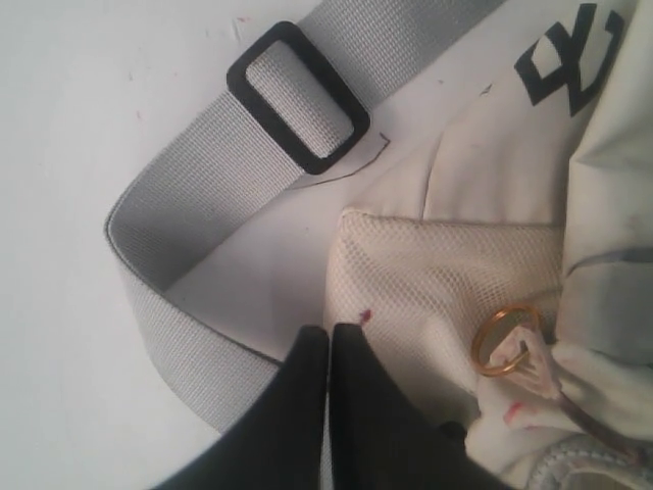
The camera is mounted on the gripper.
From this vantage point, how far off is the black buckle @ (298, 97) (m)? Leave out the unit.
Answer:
0.155
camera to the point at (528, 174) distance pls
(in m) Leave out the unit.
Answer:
0.169
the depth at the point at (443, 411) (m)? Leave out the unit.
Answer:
0.189
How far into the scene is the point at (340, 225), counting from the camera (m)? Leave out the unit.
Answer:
0.172
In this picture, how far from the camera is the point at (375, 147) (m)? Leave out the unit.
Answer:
0.179
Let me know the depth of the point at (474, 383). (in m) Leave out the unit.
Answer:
0.178
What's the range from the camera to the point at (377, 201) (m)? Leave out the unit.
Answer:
0.167
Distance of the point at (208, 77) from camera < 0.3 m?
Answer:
yep
